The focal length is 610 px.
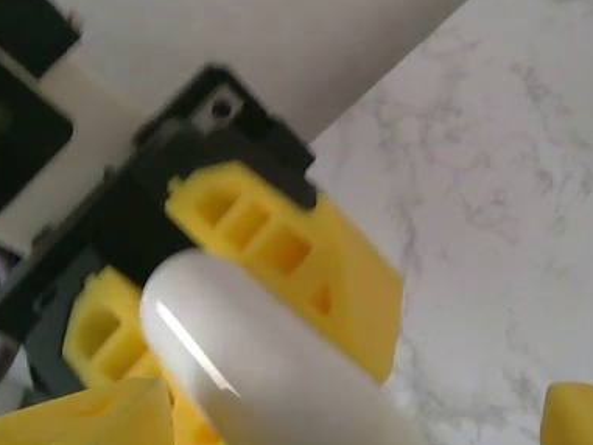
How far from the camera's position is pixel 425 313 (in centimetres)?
49.2

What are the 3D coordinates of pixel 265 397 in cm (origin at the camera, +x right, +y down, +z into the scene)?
(-0.4, 2.6, 9.3)

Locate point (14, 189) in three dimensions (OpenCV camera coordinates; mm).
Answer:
(-65, -8, 147)

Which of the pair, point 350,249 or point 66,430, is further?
point 350,249

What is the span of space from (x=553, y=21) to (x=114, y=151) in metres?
0.505

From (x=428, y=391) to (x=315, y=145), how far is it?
0.354 m

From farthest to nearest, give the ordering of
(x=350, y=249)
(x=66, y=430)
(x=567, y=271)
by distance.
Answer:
(x=567, y=271) → (x=350, y=249) → (x=66, y=430)

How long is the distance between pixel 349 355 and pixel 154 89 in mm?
635

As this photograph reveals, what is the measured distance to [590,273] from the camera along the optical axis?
0.408 meters

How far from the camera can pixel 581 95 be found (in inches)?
19.11

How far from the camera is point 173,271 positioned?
0.114 m

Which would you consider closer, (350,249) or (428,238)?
(350,249)

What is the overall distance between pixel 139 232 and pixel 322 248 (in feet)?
0.200

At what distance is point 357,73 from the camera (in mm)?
761

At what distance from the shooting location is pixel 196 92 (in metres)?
0.182

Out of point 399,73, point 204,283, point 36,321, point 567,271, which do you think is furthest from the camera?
point 399,73

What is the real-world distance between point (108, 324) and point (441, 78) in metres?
0.546

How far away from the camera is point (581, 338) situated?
15.44 inches

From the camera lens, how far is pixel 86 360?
0.140 meters

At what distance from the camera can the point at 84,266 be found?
0.156m

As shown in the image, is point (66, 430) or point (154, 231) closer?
point (66, 430)

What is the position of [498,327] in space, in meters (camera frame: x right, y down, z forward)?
(0.148, 0.077, 0.439)
